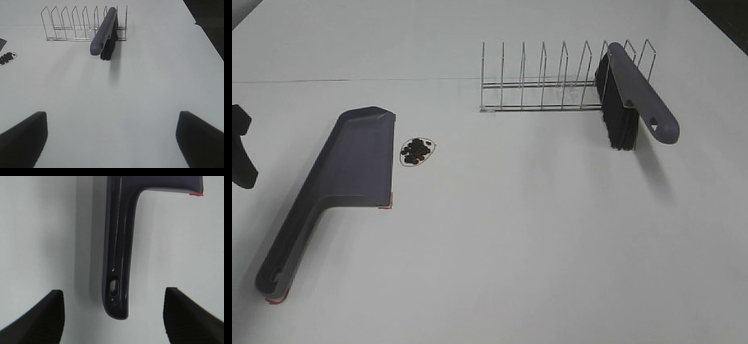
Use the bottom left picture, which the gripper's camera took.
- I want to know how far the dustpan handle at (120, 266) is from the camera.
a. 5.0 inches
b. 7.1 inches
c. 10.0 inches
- c
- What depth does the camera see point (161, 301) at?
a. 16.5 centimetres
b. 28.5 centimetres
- b
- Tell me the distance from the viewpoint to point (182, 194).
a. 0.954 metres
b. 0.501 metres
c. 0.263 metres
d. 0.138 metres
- c
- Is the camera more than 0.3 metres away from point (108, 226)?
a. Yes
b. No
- b
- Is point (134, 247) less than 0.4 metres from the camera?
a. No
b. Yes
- b
